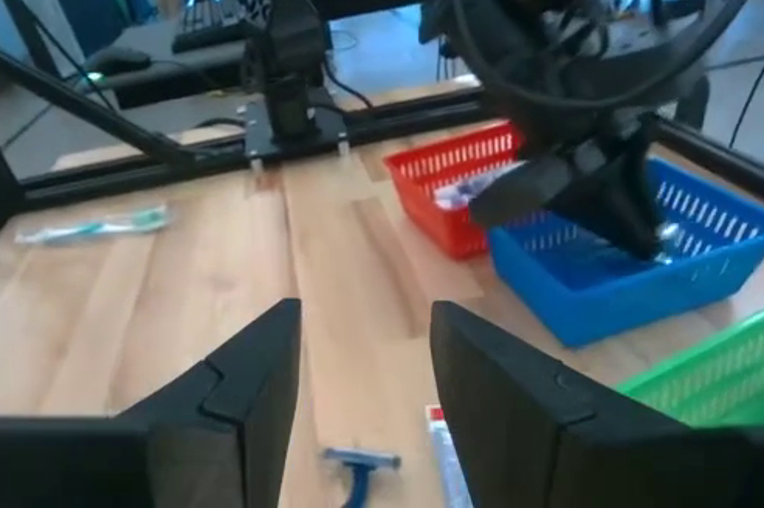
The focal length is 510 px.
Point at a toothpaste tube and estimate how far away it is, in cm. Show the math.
Pixel: (147, 220)
Edges: (22, 244), (169, 216)
Size in the image = √((169 - 22)² + (244 - 216)²) = 150 px
Actual size ≈ 16.6 cm
Distance = focal length × actual size / size in the image = 510 × 16.6 / 150 = 56.4 cm
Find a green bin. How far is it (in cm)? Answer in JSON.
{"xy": [715, 386], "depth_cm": 24.4}
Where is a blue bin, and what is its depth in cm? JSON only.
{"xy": [595, 291], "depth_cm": 28.1}
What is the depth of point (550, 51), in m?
0.292
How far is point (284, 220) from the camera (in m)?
0.501
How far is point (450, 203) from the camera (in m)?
0.448
